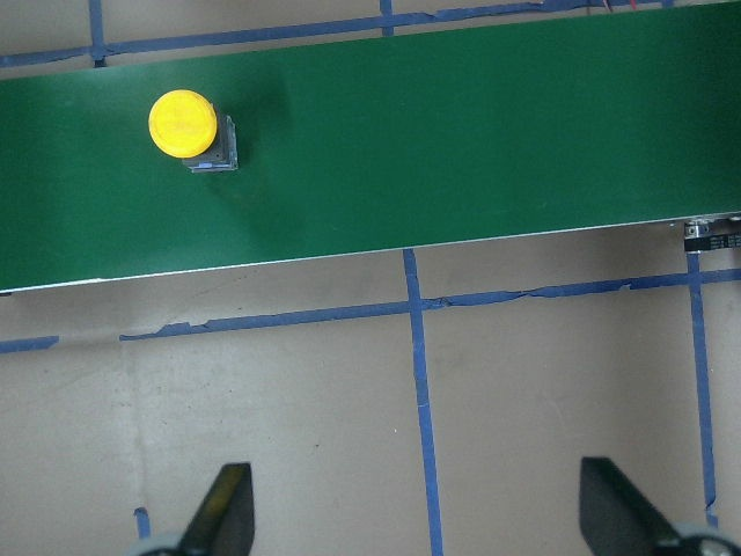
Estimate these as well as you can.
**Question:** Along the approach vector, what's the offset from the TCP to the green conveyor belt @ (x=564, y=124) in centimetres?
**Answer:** 23.8 cm.

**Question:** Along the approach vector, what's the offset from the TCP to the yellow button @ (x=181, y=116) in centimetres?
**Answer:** 18.6 cm.

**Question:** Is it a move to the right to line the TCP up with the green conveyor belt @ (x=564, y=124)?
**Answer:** Yes.

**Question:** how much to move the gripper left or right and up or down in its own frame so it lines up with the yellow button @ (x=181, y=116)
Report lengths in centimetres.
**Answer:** Left by 13.0 cm; up by 13.7 cm.

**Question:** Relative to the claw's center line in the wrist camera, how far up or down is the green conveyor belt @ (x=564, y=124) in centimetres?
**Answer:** Up by 14.1 cm.

